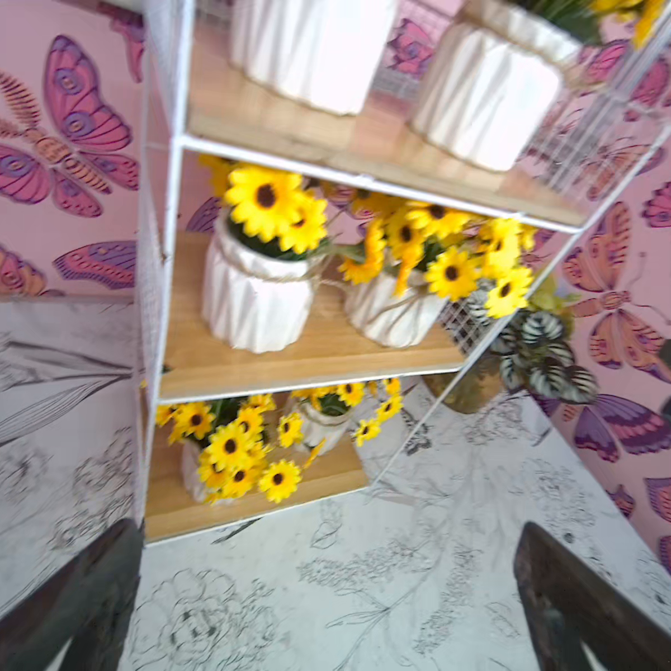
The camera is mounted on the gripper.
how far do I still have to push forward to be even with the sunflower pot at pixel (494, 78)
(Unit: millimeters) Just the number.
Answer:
211
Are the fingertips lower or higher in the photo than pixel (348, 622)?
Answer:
higher
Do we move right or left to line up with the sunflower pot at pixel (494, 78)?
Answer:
right
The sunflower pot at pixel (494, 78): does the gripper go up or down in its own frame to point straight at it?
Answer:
up
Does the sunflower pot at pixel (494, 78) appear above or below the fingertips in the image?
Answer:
above
